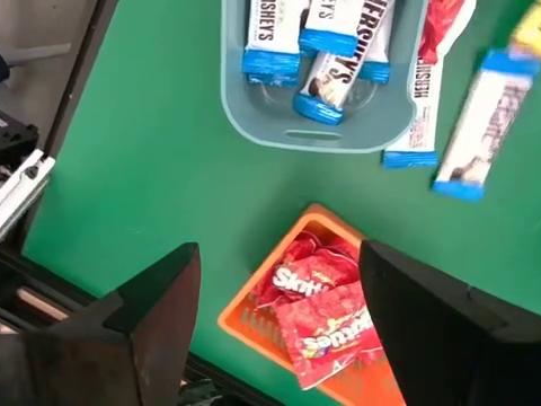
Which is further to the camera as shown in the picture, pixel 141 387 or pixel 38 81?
pixel 38 81

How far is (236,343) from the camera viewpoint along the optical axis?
34.1cm

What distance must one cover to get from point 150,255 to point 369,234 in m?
0.183

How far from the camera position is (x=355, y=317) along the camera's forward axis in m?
0.260

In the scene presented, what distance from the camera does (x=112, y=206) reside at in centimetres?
29.7

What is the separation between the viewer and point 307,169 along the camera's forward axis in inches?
10.77

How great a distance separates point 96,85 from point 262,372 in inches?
11.48

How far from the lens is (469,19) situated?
0.757 ft

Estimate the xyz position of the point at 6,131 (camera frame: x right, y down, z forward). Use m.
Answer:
(-0.325, -0.088, 0.424)

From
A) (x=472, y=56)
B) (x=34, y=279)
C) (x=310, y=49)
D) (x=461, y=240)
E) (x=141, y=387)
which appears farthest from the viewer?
(x=34, y=279)

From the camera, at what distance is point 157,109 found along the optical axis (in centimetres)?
26.4

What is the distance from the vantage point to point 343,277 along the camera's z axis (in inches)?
10.25

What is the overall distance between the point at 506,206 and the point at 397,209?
0.244 feet

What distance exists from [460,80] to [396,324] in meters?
0.210

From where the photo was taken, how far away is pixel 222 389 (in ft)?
1.114

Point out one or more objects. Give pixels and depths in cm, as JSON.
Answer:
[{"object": "teal tray", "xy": [273, 117], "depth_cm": 23.8}]

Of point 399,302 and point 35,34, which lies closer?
point 399,302

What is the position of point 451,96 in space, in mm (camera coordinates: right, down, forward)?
(117, -69, 247)
